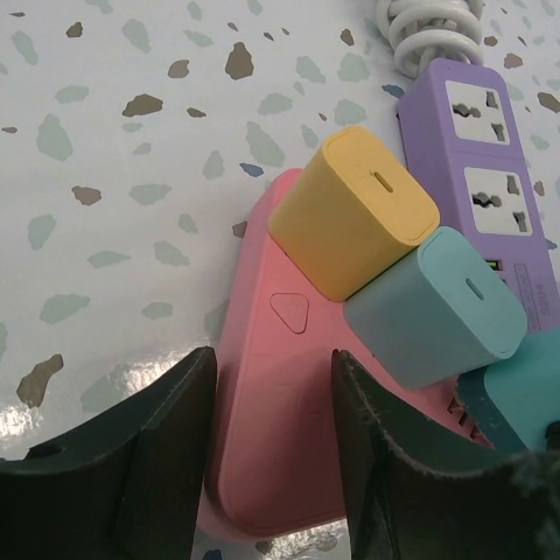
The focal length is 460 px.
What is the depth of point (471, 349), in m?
0.13
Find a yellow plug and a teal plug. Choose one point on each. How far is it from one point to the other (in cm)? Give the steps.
Yellow plug: at (356, 212), depth ≈ 13.4 cm
Teal plug: at (436, 317), depth ≈ 13.4 cm
Difference in the image plane ≈ 3.9 cm
Depth difference = 13.4 - 13.4 = 0.0 cm
Distance = √(difference in the image plane² + depth difference²) = √(3.9² + 0.0²) = 3.9 cm
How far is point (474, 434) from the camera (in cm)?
16.4
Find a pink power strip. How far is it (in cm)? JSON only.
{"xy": [273, 484], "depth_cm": 12.7}
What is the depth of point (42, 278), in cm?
16.9
